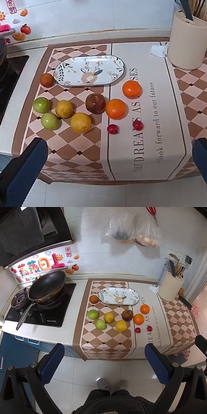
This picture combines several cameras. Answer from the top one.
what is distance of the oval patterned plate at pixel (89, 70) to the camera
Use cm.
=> The camera is 68 cm from the oval patterned plate at pixel (89, 70).
